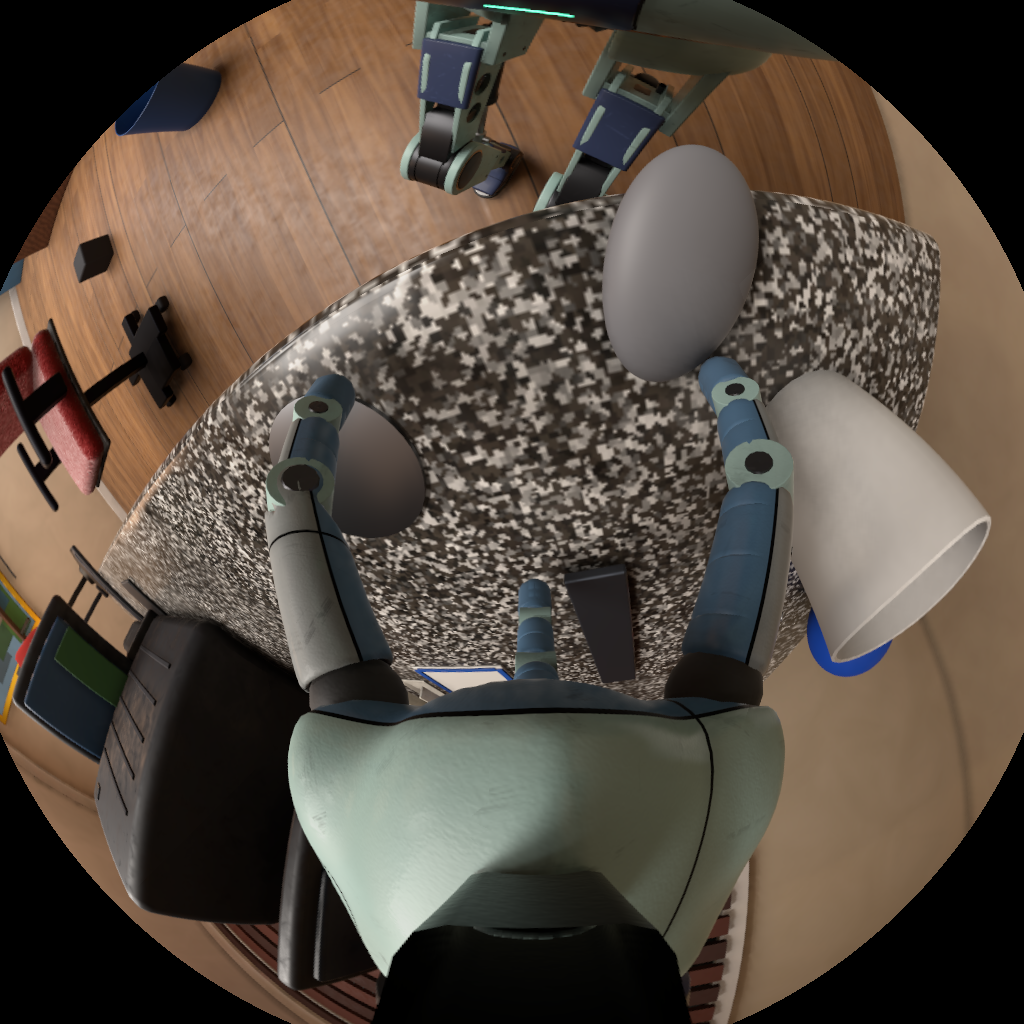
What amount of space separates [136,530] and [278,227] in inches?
35.68

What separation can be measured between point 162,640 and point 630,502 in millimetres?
893

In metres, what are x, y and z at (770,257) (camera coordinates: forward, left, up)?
(0.077, -0.103, 0.101)

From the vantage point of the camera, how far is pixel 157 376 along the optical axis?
28.84 inches

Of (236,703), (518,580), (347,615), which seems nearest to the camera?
(347,615)

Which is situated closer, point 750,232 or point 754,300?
point 750,232

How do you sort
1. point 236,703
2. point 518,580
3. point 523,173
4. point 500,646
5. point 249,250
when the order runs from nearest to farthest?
point 518,580 → point 500,646 → point 236,703 → point 523,173 → point 249,250

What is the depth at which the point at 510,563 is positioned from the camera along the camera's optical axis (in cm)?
21.4

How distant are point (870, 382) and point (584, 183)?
368mm

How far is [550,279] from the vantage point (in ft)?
0.332

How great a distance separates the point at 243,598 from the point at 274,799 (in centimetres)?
47.3

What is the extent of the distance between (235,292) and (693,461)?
4.328 ft

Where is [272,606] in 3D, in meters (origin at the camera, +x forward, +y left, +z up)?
(0.313, 0.280, -0.111)

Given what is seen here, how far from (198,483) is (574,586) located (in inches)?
11.74

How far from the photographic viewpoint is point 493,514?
0.185 m

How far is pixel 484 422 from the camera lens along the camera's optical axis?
5.74 inches

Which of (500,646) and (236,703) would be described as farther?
(236,703)

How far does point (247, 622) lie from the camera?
0.377 metres

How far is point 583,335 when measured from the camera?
0.379 ft

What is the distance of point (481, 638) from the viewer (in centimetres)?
29.6

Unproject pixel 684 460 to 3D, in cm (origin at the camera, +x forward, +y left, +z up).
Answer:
(15.0, -8.5, 2.6)

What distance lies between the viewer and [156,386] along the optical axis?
2.500ft

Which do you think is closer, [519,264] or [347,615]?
[347,615]
